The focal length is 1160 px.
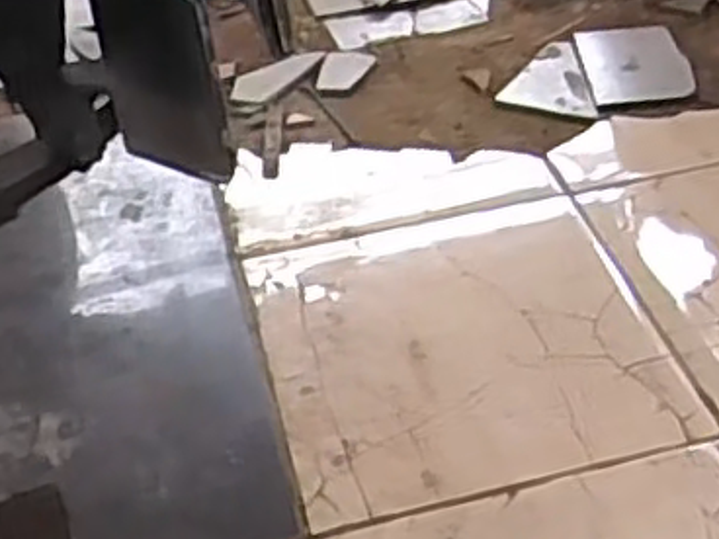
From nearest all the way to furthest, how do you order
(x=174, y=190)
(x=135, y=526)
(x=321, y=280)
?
(x=135, y=526) < (x=321, y=280) < (x=174, y=190)

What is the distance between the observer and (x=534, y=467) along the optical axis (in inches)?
42.99

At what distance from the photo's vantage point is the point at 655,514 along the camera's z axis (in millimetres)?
1041

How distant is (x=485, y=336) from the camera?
1.242 m

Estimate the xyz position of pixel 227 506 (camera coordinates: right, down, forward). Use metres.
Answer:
(-0.119, 0.217, 1.073)

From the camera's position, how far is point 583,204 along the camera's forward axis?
1391 millimetres

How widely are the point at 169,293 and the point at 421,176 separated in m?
0.351

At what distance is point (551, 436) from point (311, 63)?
78.2cm

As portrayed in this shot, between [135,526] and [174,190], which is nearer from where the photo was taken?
[135,526]

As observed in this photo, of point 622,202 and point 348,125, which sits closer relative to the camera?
point 622,202

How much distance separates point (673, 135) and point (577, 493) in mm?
568

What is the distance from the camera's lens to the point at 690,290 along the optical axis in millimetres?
1269

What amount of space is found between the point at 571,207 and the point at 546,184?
5.1cm

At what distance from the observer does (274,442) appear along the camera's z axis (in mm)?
1130

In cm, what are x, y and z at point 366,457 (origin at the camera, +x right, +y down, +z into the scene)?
(0.7, 17.9, 110.9)

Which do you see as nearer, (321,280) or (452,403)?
(452,403)

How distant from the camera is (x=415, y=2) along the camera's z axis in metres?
1.824

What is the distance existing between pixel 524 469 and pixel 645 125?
563 mm

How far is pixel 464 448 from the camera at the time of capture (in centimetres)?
111.3

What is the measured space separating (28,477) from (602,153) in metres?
0.772

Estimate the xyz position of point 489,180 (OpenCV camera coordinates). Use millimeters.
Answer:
(163, -111, 1436)

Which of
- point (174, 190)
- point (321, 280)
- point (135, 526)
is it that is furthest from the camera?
point (174, 190)

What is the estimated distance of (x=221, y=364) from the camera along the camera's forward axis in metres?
1.220
